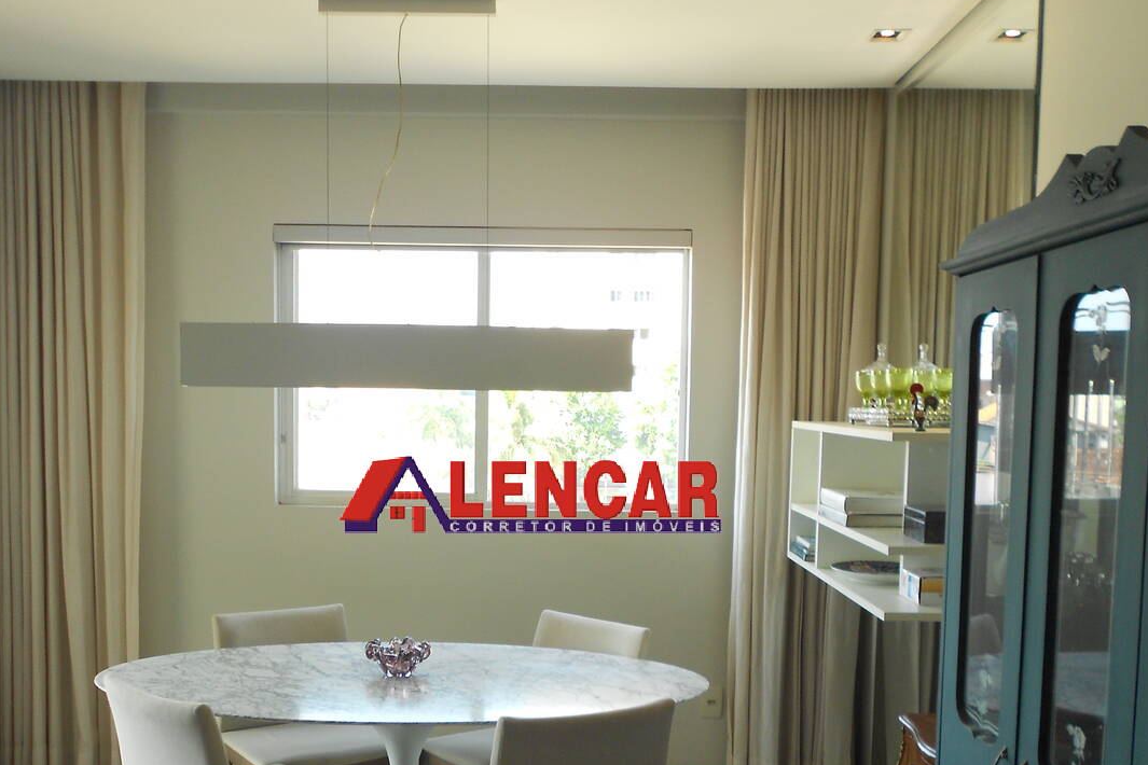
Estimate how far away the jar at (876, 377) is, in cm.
417.3
